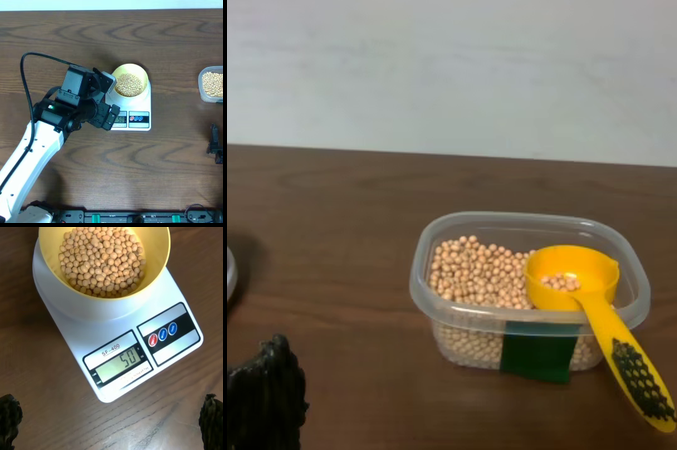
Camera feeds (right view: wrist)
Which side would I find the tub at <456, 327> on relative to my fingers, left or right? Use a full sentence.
To grasp the tub at <456, 327>, the jaws have to slide left.
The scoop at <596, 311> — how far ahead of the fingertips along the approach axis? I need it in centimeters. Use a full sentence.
Along the gripper's pointing direction, the scoop at <596, 311> lies ahead of the fingertips by 12.3 centimeters.
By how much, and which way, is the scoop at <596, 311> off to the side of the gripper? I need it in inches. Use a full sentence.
Lining my fingers up with the scoop at <596, 311> takes a sideways move of 2.4 inches to the right.
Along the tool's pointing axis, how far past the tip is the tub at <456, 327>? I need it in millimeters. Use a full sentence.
The approach depth from the fingertips to the tub at <456, 327> is about 123 millimeters.
